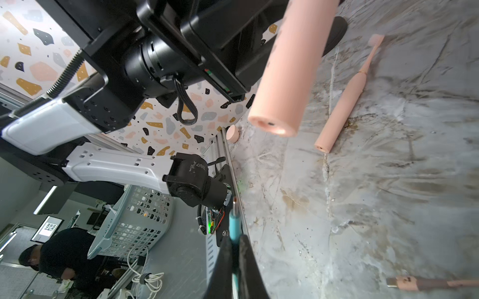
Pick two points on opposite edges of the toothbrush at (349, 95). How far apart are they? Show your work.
Real size: about 20.6 cm
Edges: (320, 150), (382, 35)
Size in pixels = sqrt((382 - 320)^2 + (150 - 35)^2) = 131 px
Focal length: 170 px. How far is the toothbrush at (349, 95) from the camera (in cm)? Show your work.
Depth = focal length * real size / size in pixels = 170 * 20.6 / 131 = 26.7 cm
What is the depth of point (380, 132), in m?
0.223
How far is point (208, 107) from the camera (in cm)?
62.1
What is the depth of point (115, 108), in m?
0.187
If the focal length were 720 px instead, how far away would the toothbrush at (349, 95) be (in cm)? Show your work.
Depth = focal length * real size / size in pixels = 720 * 20.6 / 131 = 113.2 cm
